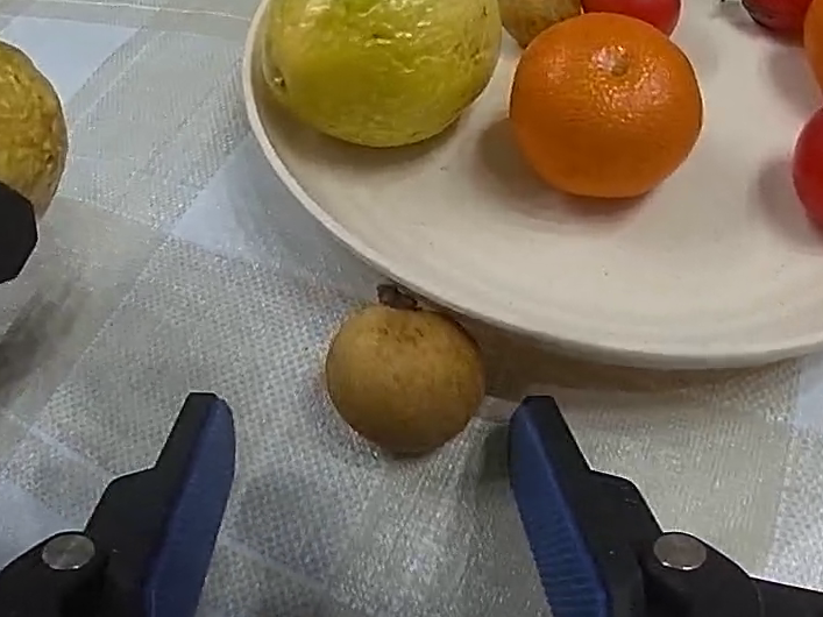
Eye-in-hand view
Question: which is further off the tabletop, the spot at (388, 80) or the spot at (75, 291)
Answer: The spot at (388, 80).

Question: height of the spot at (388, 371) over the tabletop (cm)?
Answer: 2.4 centimetres.

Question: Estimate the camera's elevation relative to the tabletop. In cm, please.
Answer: 12.8 centimetres.

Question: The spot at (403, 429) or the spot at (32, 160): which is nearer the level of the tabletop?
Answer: The spot at (403, 429).

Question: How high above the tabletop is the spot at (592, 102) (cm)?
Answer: 3.5 centimetres.

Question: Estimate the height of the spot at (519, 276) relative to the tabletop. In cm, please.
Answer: 0.0 centimetres.

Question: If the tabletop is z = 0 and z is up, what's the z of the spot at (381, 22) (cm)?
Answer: 4.7 centimetres.

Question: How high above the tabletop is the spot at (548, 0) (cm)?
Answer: 2.3 centimetres.

